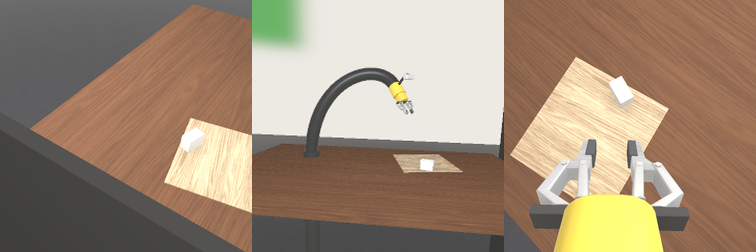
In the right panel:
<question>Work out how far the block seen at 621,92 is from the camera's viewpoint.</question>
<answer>approximately 15.8 inches</answer>
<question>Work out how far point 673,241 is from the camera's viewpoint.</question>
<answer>approximately 15.9 inches</answer>
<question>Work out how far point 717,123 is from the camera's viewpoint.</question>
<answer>approximately 17.7 inches</answer>
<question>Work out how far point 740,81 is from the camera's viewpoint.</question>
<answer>approximately 18.4 inches</answer>
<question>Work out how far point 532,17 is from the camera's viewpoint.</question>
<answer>approximately 18.8 inches</answer>
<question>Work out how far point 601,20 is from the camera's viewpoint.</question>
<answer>approximately 19.0 inches</answer>
